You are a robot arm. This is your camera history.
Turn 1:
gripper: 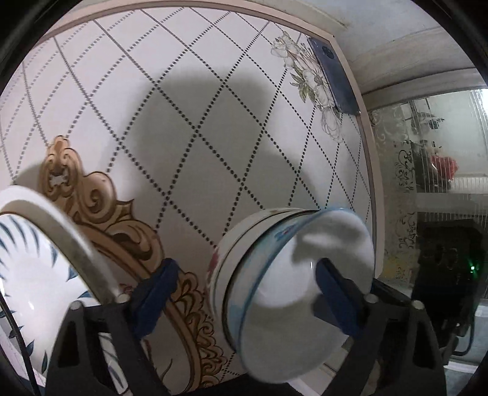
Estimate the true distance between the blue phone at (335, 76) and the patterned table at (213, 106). 23.8 cm
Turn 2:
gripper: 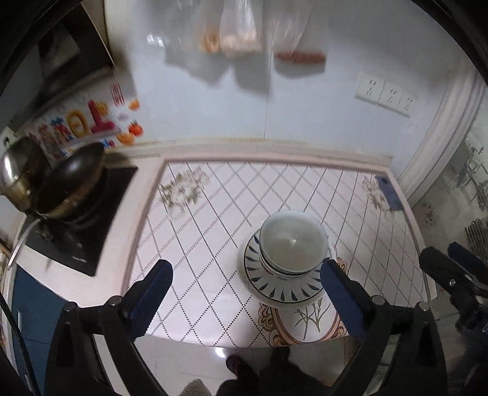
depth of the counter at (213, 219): 46.8 cm
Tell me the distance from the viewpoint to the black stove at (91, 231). 42.1 cm
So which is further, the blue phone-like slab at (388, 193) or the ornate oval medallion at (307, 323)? the blue phone-like slab
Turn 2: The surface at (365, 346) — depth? 4.5 cm
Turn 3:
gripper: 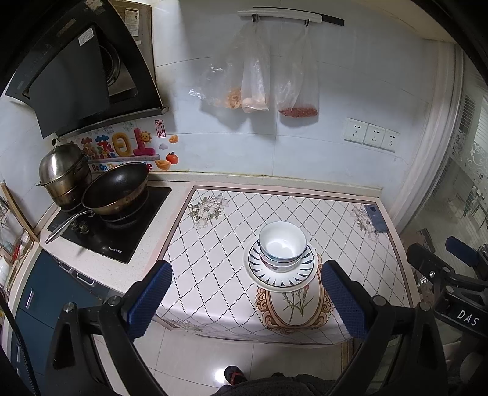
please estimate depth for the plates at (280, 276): 47.1 cm
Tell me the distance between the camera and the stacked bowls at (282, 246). 49.6 cm
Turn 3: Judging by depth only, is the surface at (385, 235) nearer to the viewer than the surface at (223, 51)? no
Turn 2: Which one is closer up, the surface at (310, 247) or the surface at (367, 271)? the surface at (310, 247)
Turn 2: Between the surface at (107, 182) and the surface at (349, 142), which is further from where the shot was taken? the surface at (349, 142)
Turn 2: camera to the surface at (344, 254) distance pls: 41.2 cm
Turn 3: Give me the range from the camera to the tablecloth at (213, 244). 58.5 cm
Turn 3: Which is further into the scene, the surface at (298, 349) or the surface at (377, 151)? the surface at (298, 349)
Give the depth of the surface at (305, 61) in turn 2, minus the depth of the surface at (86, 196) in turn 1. 23.3 cm
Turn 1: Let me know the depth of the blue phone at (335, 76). 23.4 cm
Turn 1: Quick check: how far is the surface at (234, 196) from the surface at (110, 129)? 12.9 cm
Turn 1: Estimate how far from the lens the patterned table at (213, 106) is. 15.6 cm
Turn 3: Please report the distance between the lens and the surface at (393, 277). 45.5 cm
